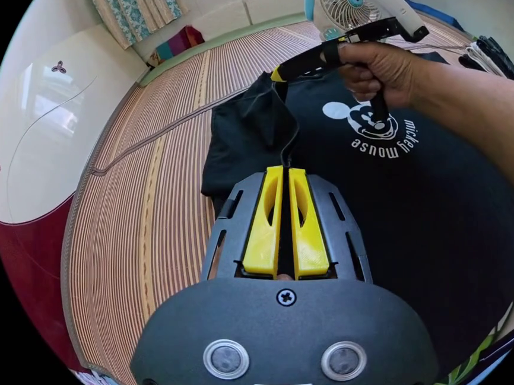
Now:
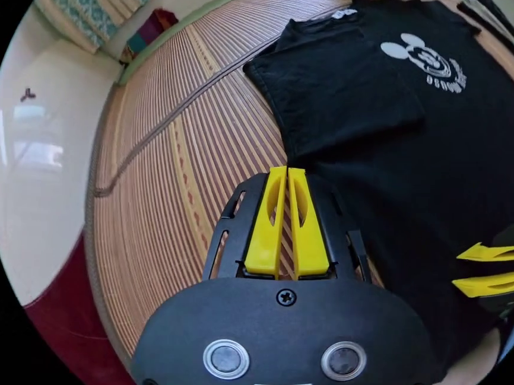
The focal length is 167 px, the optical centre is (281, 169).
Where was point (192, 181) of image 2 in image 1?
[152, 187]
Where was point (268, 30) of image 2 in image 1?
[251, 76]
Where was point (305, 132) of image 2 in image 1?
[220, 175]
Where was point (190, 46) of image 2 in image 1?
[198, 73]
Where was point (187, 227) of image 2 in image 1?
[139, 218]
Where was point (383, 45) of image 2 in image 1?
[327, 104]
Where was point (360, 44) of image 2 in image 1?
[305, 103]
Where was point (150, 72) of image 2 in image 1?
[164, 85]
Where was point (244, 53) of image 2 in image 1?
[224, 95]
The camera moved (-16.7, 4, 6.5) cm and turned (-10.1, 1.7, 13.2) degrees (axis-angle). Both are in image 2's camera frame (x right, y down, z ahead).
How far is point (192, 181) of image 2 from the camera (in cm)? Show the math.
Match in image 1: (152, 187)
Lens distortion: too large to triangulate
Depth by eye ≈ 30.6 cm
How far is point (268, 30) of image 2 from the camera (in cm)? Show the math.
Match in image 1: (251, 76)
Lens distortion: too large to triangulate
Depth by eye ≈ 41.2 cm
